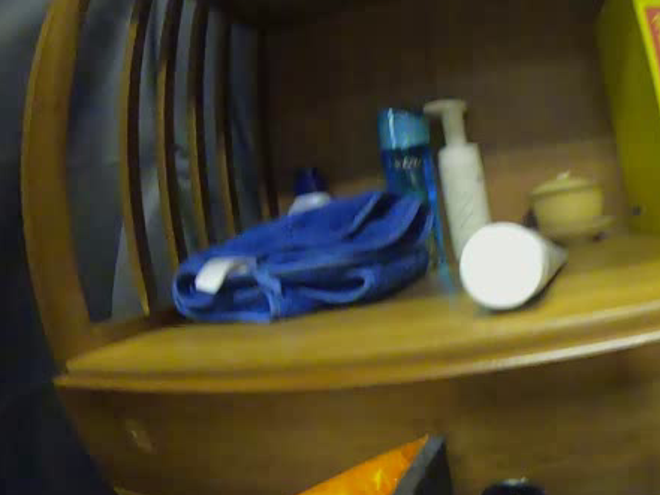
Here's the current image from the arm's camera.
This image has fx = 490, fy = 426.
Question: In this photo, does the white pump bottle near (461, 169) lie less than 0.7 m from the point the shot was taken from?
1: No 2: Yes
Answer: 2

Question: Please tell me the depth of the surface at (288, 74) as seen from the camera.
1: 0.61 m 2: 0.40 m 3: 0.27 m 4: 0.93 m
Answer: 1

Question: depth check: the surface at (469, 91) vs the white tube near (509, 265), which is farther
1: the surface at (469, 91) 2: the white tube near (509, 265)
Answer: 1

Question: How far would I have to move to get from the white pump bottle near (461, 169) to the white tube near (509, 265) in a straight line?
1: 0.31 m 2: 0.54 m
Answer: 1

Question: The surface at (330, 156) to the small lidded jar near (570, 204), how far?
1: 1.84 m 2: 0.30 m 3: 0.55 m 4: 1.00 m
Answer: 2

